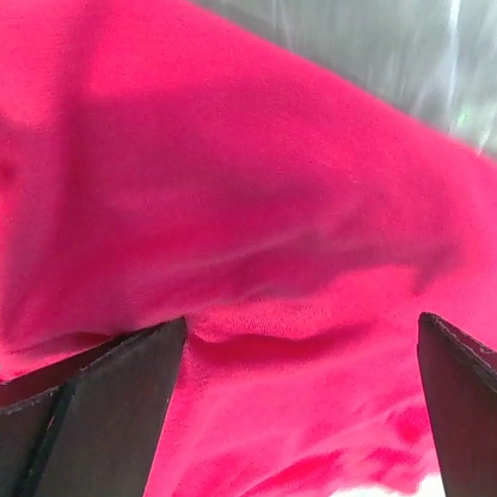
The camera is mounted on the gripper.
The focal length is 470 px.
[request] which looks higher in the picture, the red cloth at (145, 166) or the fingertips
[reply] The red cloth at (145, 166)
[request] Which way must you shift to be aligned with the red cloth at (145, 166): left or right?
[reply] Left
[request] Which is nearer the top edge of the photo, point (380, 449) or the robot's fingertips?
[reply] The robot's fingertips
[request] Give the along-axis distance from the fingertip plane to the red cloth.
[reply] 1.0 cm
